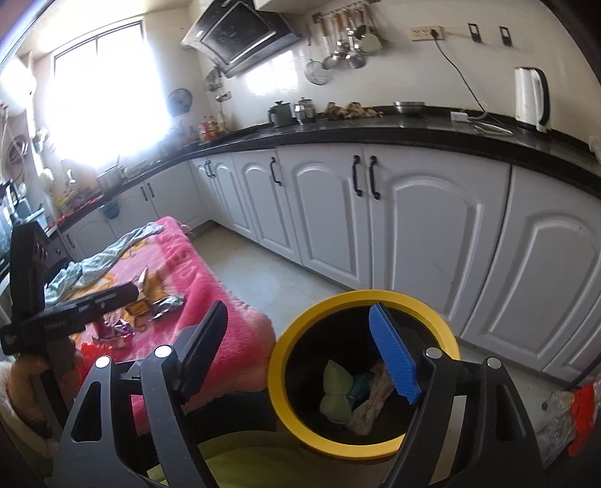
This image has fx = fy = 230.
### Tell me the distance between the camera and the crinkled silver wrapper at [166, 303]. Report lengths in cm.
35.7cm

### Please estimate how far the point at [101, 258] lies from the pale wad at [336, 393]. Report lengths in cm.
85.1cm

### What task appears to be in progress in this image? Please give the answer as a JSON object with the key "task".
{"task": "apparently clearing crumpled items into a round bin"}

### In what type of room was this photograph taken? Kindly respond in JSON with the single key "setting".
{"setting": "kitchen"}

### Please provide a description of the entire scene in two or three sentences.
A wide-angle view shows a room with pale cabinets beneath a long dark countertop, with utensils hanging on the wall and a bright window to the left. In the foreground, black gripper jaws extend over a dark round container with a yellow rim that holds a few crumpled, pale items. To the left, a pink covering is spread out with a light-blue cloth and several shiny, crumpled items on it, and a hand holds a black device nearby.

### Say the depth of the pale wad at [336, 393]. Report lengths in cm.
38.2cm

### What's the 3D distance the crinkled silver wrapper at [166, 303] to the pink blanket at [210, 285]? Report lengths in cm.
9.1cm

